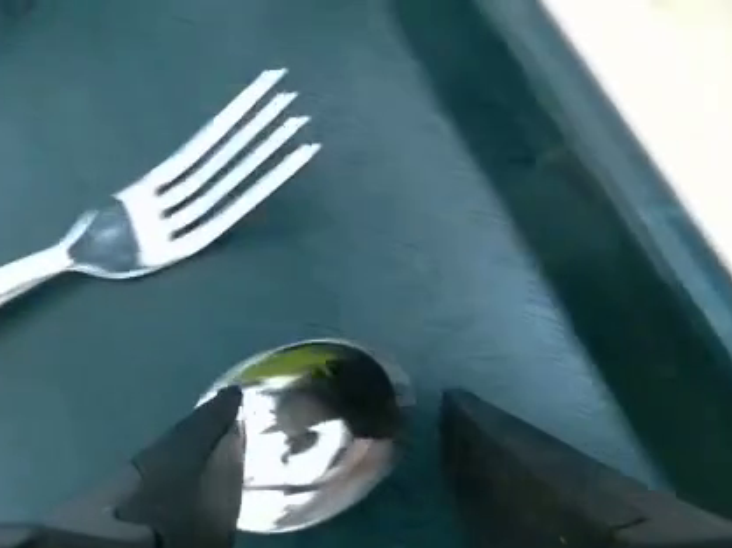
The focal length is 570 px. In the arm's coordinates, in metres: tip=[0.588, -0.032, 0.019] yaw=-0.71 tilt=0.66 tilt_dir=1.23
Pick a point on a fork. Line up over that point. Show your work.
Fork: at (25, 275)
Going straight down, the gripper lands at: (348, 416)
Gap right in the picture ~ -0.079 m
Gap up in the picture ~ 0.035 m
Picture right, in the arm's axes = (cos(yaw), sin(yaw)) = (cos(-0.71), sin(-0.71)) = (0.758, -0.652)
Picture up, in the arm's axes = (-sin(yaw), cos(yaw)) = (0.652, 0.758)
Move = gap right * picture right + gap up * picture up = -0.079 * (0.758, -0.652) + 0.035 * (0.652, 0.758) = (-0.037, 0.078) m
New position = tip + move = (0.588, -0.032) + (-0.037, 0.078) = (0.551, 0.046) m
Distance to move = sqrt((-0.037)**2 + 0.078**2) = 0.086 m
Lined up already (within 0.02 m)? 0.086 >= 0.02, so no
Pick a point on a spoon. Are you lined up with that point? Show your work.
Spoon: at (300, 429)
Going straight down, the gripper lands at: (348, 416)
Gap right in the picture ~ -0.009 m
Gap up in the picture ~ -0.003 m
Picture right, in the arm's axes = (cos(yaw), sin(yaw)) = (cos(-0.71), sin(-0.71)) = (0.758, -0.652)
Picture up, in the arm's axes = (-sin(yaw), cos(yaw)) = (0.652, 0.758)
Move = gap right * picture right + gap up * picture up = -0.009 * (0.758, -0.652) + (-0.003) * (0.652, 0.758) = (-0.009, 0.004) m
New position = tip + move = (0.588, -0.032) + (-0.009, 0.004) = (0.579, -0.028) m
Distance to move = sqrt((-0.009)**2 + 0.004**2) = 0.010 m
Lined up (within 0.02 m)? 0.010 < 0.02, so yes
